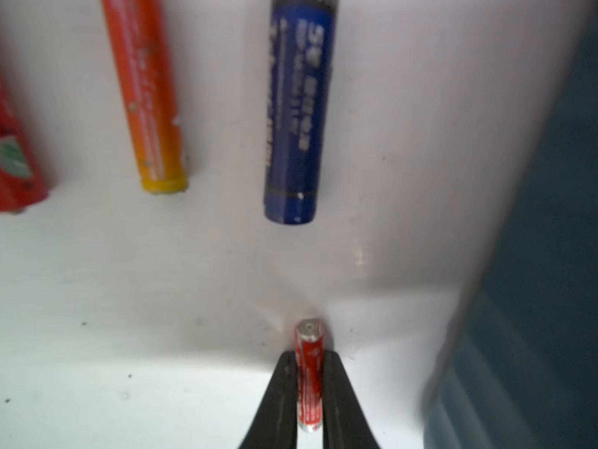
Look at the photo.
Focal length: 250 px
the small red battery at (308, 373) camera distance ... 9 centimetres
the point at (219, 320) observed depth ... 9 centimetres
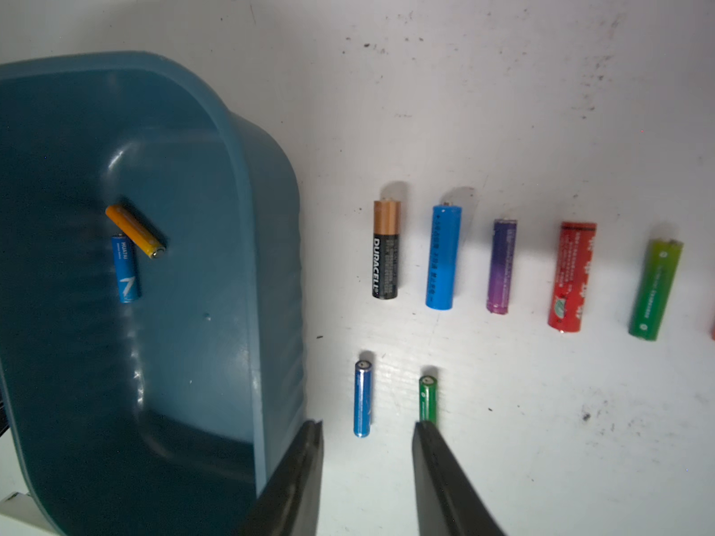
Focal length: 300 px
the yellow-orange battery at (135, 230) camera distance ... 19 centimetres
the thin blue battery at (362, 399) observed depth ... 18 centimetres
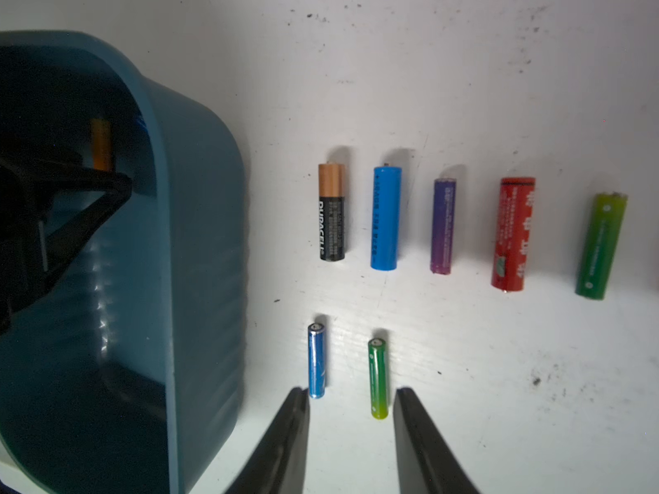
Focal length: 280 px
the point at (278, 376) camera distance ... 19 centimetres
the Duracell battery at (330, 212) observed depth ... 14 centimetres
